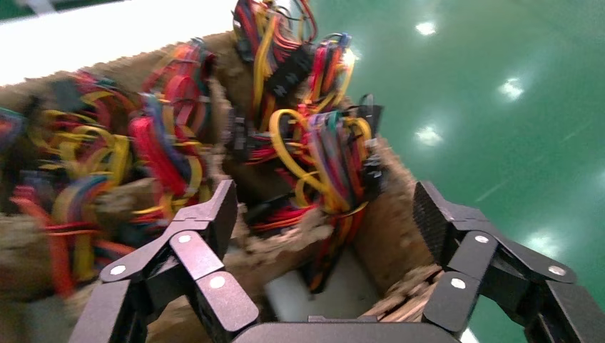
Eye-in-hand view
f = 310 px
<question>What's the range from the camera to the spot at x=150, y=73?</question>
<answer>0.259 metres.</answer>
